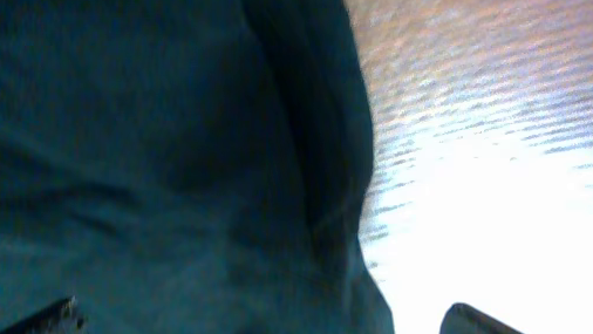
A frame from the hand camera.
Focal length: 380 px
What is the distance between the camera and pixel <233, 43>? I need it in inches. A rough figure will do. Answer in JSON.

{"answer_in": 4}

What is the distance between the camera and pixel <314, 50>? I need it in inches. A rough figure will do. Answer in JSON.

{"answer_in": 4}

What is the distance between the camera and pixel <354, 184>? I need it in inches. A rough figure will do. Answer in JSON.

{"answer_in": 5}

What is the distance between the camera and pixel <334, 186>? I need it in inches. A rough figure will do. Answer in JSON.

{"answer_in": 5}

